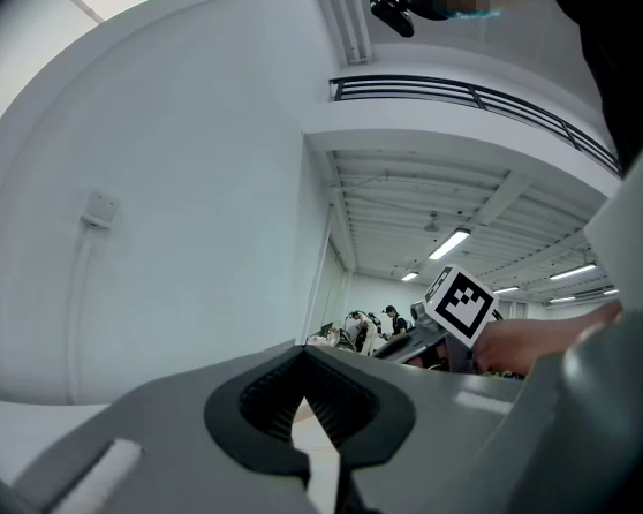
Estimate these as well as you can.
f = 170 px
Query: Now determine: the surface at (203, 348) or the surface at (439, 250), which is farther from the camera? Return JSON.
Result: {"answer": "surface at (439, 250)"}
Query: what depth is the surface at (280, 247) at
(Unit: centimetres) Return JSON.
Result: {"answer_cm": 119.8}
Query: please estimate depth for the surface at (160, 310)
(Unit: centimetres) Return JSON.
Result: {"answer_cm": 43.4}
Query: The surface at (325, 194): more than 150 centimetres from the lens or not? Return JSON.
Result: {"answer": true}
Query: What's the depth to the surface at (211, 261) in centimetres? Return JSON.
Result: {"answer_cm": 64.3}
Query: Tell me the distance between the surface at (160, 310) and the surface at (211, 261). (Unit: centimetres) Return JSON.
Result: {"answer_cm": 27.9}
